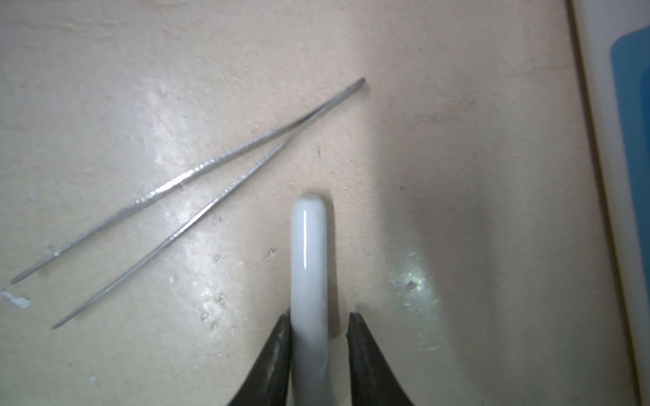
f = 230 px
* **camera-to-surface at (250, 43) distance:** 84 mm.
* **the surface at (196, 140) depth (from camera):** 86 mm.
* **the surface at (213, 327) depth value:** 95 mm.
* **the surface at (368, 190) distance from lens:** 96 mm.
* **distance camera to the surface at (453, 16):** 91 mm.
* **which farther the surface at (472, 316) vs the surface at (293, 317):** The surface at (472, 316).
